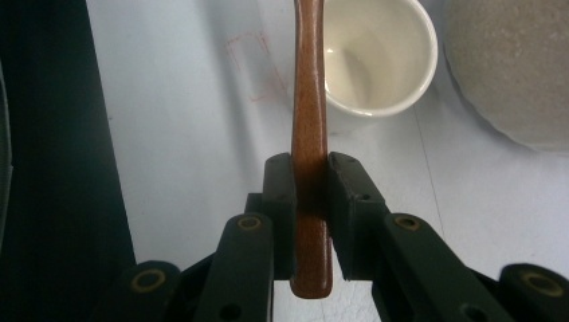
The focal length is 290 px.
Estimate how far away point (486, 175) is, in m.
0.203
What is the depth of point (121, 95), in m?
0.186
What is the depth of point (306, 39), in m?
0.090
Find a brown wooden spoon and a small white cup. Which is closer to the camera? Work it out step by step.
Brown wooden spoon: at (309, 101), depth ≈ 9.1 cm
Small white cup: at (376, 54), depth ≈ 17.1 cm
Comparison: 9.1 < 17.1
Closer to the camera: brown wooden spoon
